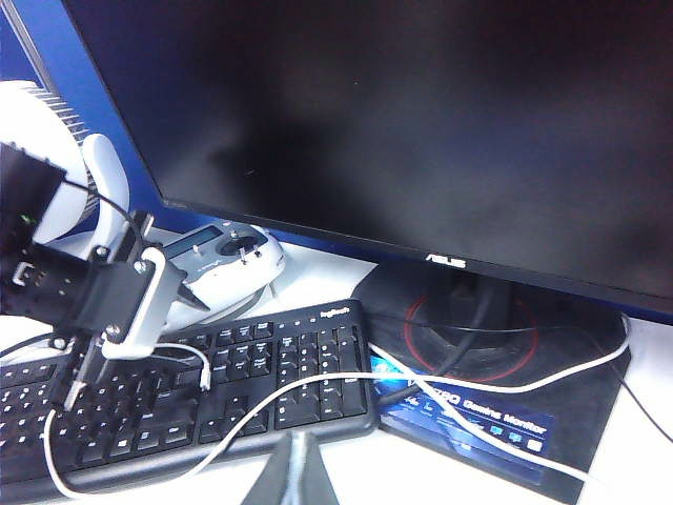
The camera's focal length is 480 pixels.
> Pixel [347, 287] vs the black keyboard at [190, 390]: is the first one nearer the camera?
nope
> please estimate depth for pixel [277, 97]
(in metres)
Depth: 0.331 metres.
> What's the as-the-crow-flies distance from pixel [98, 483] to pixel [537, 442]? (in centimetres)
I'd say 35.0 centimetres.
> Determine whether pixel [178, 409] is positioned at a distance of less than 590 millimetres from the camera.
yep
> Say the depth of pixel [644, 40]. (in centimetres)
20.7 centimetres.
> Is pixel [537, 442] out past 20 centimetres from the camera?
yep
